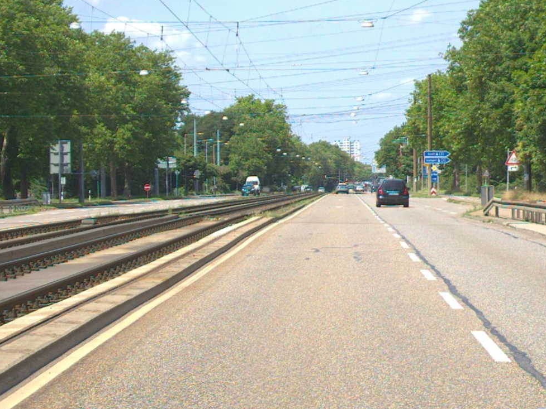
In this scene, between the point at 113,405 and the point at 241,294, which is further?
the point at 241,294

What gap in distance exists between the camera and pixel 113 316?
1747cm

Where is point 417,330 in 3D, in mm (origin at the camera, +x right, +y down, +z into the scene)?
(1342, 1158, 17738)

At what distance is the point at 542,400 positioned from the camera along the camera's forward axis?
12.2m

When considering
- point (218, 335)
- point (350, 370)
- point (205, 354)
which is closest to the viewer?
point (350, 370)

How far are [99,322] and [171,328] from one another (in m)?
1.16

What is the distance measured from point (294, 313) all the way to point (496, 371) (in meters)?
5.63

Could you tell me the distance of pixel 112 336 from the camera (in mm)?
16905

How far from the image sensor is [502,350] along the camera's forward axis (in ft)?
51.1

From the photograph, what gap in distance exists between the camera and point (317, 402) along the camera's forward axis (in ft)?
39.9

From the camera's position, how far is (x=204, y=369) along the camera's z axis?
14273 mm

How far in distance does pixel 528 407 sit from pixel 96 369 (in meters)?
3.69

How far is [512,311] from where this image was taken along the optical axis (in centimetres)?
2050

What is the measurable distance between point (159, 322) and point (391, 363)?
4260mm

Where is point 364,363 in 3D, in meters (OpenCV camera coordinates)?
(0.70, 1.20, 14.58)

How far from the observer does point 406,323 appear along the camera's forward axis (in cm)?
1852

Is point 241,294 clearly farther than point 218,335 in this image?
Yes

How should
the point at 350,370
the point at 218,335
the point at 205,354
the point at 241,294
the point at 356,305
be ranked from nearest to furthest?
1. the point at 350,370
2. the point at 205,354
3. the point at 218,335
4. the point at 356,305
5. the point at 241,294

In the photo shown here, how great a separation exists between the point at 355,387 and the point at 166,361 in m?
2.13

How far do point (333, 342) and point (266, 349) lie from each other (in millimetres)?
919

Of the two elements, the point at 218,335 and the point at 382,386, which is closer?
the point at 382,386

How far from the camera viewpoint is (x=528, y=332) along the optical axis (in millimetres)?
17493

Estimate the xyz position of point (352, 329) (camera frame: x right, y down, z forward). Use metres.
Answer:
(0.74, 1.15, 17.69)
